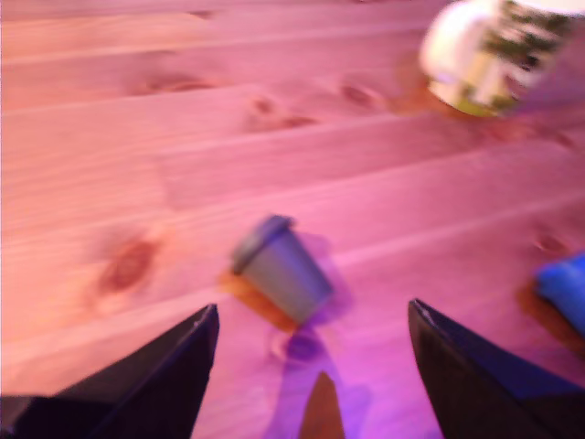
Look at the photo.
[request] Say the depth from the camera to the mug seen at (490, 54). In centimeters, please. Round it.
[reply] Close to 26 cm.
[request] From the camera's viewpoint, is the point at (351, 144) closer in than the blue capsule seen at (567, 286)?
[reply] no
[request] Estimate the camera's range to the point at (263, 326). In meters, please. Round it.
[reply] That's 0.18 m.
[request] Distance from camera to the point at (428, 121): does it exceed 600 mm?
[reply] no
